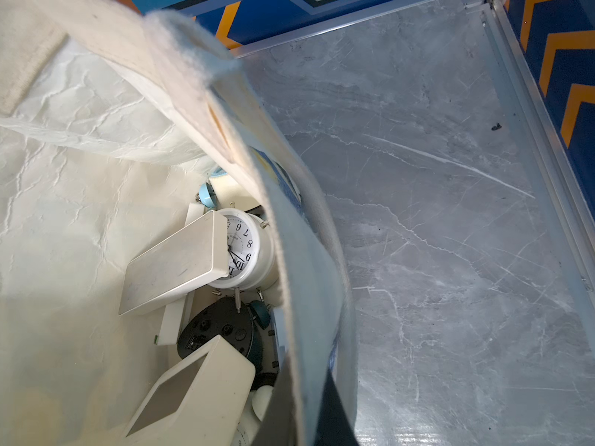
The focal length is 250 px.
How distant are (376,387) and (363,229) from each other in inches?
7.29

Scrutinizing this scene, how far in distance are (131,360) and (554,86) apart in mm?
648

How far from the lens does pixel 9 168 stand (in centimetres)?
19.5

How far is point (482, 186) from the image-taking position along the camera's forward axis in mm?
324

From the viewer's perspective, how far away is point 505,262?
0.30 metres

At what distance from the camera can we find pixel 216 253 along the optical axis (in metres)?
0.25

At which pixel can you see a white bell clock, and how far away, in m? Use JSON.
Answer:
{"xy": [242, 247], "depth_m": 0.272}

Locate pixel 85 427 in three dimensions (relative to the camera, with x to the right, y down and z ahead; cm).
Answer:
(-19.5, 17.6, 24.0)

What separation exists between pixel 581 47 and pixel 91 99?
1.769ft

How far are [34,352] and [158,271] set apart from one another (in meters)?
0.11

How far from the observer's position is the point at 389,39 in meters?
0.40

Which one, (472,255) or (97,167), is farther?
(472,255)

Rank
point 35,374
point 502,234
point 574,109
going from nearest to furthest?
point 35,374 → point 502,234 → point 574,109

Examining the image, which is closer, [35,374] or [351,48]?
[35,374]

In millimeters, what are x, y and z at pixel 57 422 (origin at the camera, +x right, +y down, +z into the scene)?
(-209, 163, 227)

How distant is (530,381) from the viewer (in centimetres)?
27.1

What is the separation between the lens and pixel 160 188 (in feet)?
1.06

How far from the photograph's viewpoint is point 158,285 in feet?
0.89
